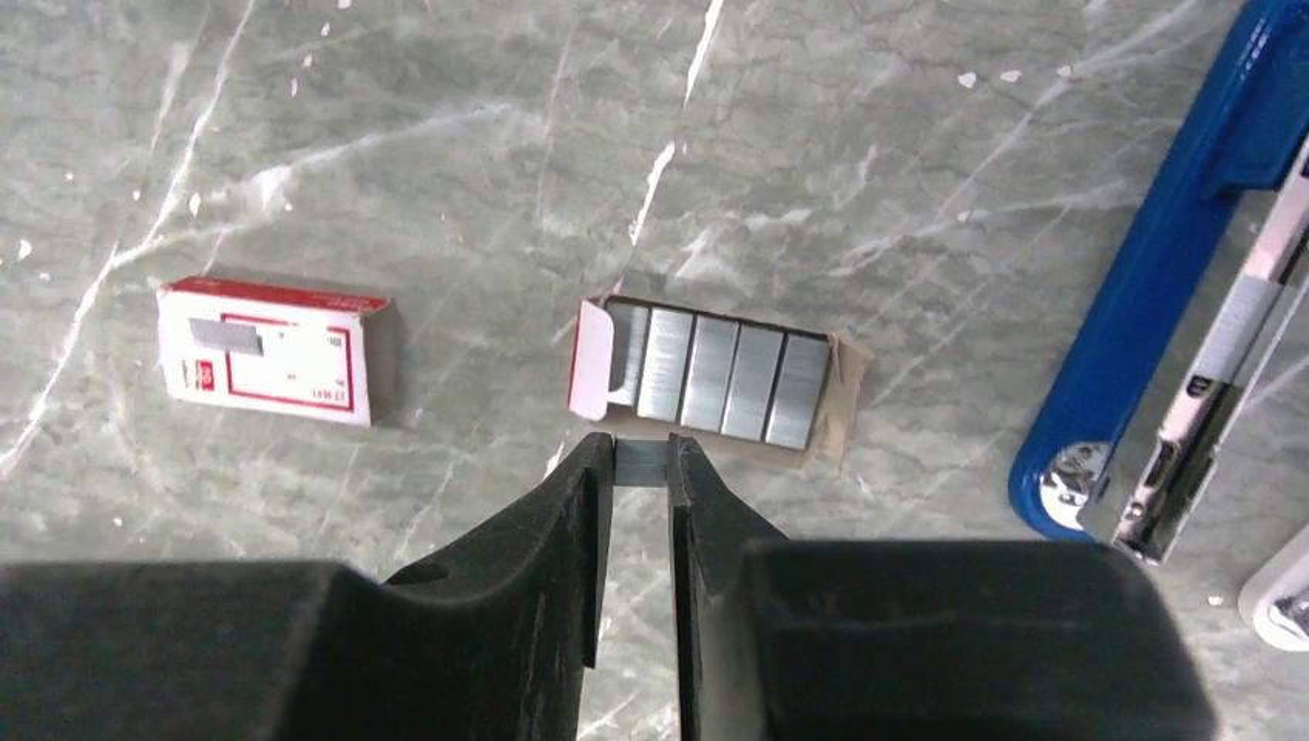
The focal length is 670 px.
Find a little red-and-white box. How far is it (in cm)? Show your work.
Pixel: (275, 352)
Opposite edges: (259, 409), (274, 285)
Apparent size = √((274 - 259)² + (409 - 285)²) = 125 px
True size ≈ 4.0 cm
Distance = focal length · true size / apparent size = 670 · 4.0 / 125 = 21.4 cm
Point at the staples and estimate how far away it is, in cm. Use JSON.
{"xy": [718, 383], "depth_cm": 20.2}
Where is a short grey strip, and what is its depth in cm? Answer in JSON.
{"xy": [638, 463], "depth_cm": 15.5}
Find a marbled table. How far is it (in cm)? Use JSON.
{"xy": [865, 139], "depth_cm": 18.4}
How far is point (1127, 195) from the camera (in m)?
0.18
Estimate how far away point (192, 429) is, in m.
0.24
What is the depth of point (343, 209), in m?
0.21
